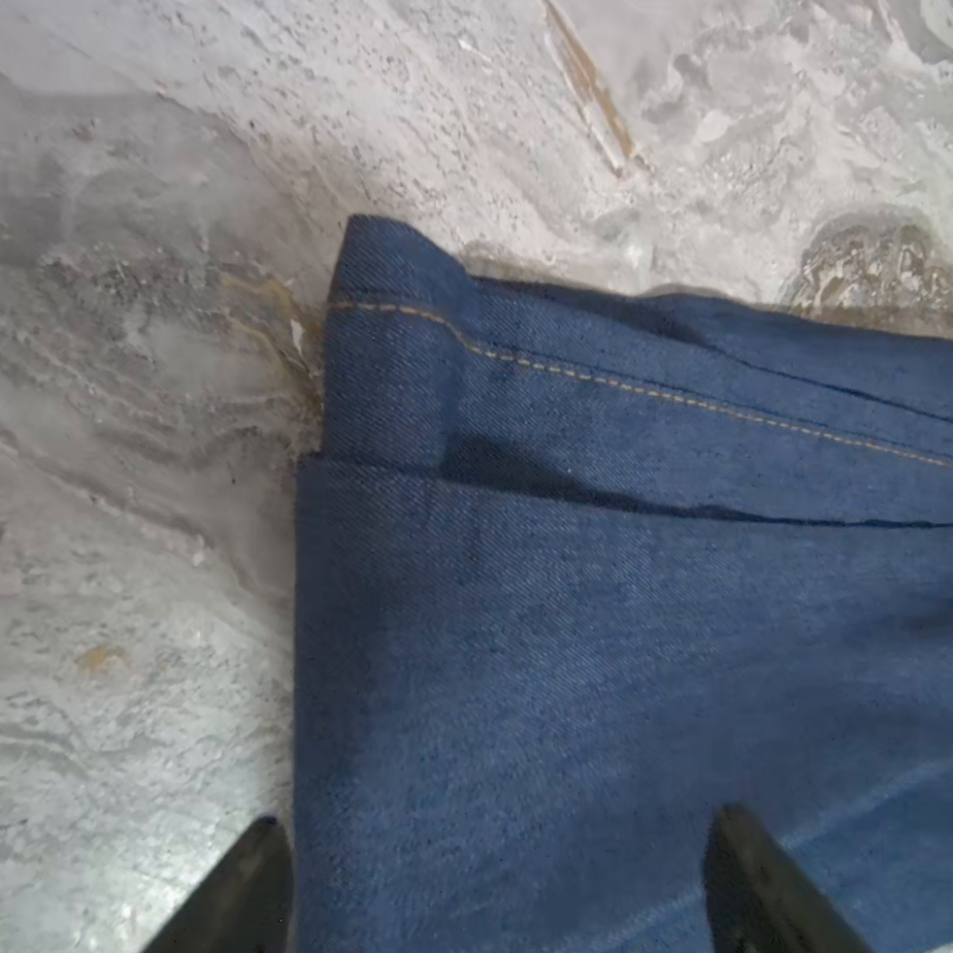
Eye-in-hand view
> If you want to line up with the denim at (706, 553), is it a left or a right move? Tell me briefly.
Right, no doubt.
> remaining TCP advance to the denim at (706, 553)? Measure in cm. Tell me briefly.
Around 9.6 centimeters forward.
